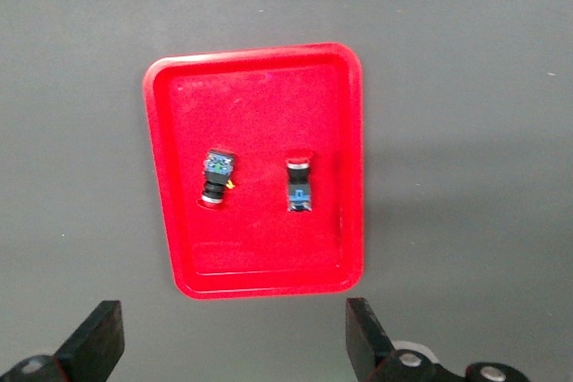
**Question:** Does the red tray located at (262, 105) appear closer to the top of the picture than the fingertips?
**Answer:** Yes

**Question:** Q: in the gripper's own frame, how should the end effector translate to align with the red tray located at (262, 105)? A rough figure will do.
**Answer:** Right 1cm, up 13cm

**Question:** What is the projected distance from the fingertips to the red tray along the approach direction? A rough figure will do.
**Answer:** 35cm

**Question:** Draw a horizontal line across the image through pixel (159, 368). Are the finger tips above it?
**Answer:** Yes

